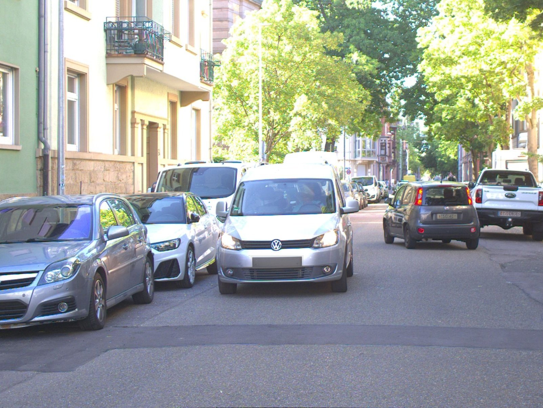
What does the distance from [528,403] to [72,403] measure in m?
3.21

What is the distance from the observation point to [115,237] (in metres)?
12.9

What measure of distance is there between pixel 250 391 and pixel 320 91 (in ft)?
172

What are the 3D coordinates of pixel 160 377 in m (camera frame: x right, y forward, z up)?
(-0.89, 9.26, -1.37)

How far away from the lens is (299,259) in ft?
50.3

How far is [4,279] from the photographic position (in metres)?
11.5

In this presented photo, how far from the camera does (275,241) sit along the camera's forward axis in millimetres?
15648

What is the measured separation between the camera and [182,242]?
16.8 metres

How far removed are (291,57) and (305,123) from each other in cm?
360

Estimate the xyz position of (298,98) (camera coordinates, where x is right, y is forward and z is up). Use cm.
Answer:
(138, 5960, 536)

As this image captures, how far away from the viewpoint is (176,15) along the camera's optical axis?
31147 millimetres

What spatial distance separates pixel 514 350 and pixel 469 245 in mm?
16395

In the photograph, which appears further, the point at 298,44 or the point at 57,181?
the point at 298,44

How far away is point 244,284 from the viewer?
16069 millimetres

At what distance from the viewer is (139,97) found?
31274 millimetres

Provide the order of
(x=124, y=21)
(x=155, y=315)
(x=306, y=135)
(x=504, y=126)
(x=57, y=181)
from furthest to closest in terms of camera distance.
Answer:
(x=504, y=126)
(x=306, y=135)
(x=124, y=21)
(x=57, y=181)
(x=155, y=315)

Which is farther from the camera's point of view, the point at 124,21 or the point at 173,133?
the point at 173,133

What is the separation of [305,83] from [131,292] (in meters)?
47.0

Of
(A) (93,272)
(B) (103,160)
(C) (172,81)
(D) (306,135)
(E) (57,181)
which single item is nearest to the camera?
(A) (93,272)

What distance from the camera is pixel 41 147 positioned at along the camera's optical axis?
2362 centimetres

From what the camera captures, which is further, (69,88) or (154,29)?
(154,29)

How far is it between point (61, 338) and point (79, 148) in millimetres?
15357

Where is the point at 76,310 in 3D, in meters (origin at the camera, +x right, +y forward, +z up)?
(-1.94, 11.59, -1.06)
